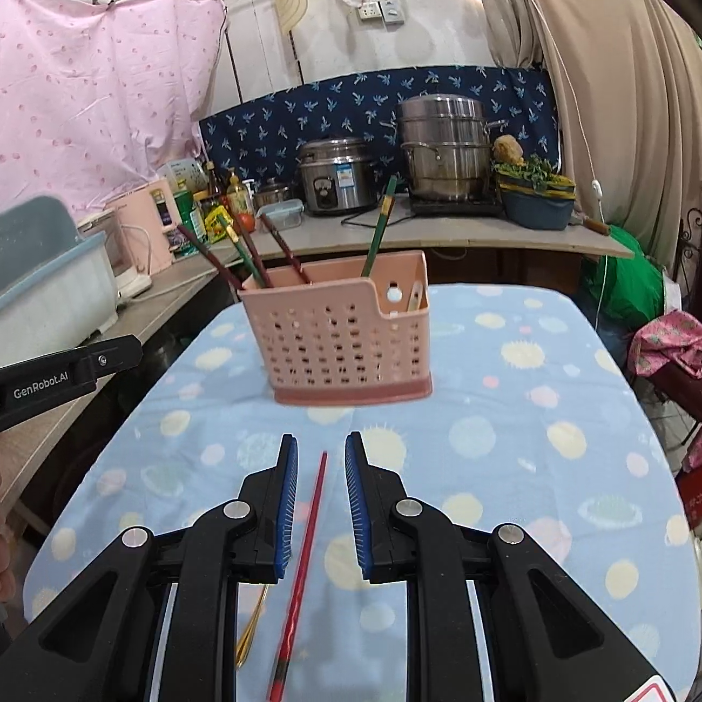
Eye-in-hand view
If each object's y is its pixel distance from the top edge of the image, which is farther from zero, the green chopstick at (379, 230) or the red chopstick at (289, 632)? the red chopstick
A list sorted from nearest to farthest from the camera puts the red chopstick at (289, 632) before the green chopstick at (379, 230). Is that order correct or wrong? correct
